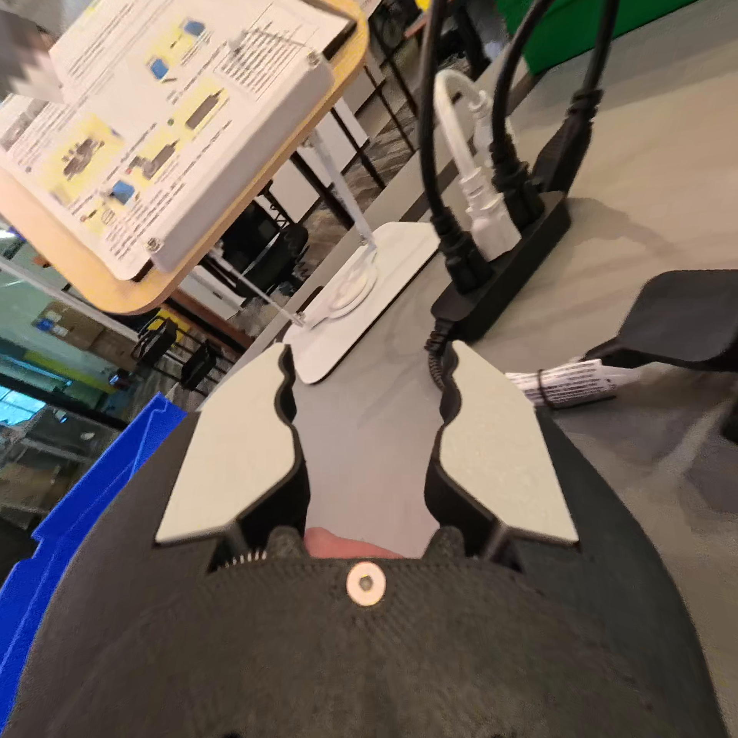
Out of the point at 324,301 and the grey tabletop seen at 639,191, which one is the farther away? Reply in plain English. The point at 324,301 is further away.
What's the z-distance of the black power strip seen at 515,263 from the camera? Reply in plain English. It's roughly 20.7 cm from the lens.
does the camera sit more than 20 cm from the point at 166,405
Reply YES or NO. YES
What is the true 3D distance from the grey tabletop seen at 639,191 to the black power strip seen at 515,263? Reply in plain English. That's roughly 9.0 cm.
